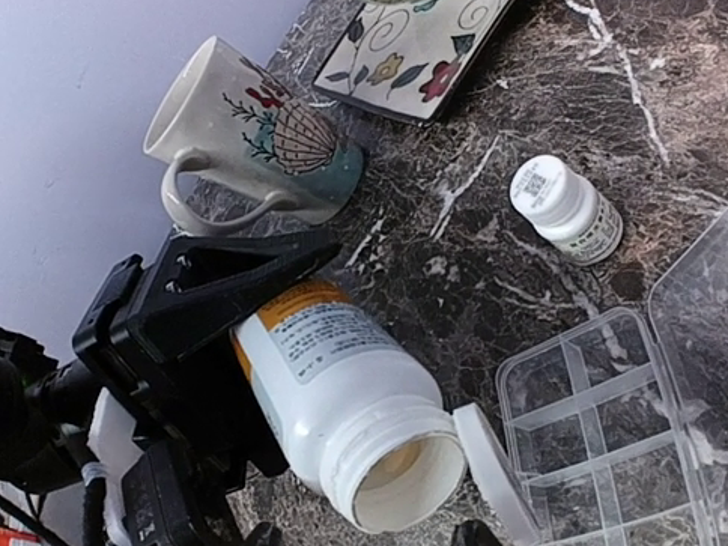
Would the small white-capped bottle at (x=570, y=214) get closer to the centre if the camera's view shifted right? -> Yes
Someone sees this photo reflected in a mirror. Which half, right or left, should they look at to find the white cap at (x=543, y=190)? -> Left
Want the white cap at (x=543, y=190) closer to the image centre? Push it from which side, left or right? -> Right
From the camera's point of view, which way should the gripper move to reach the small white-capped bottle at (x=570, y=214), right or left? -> Right
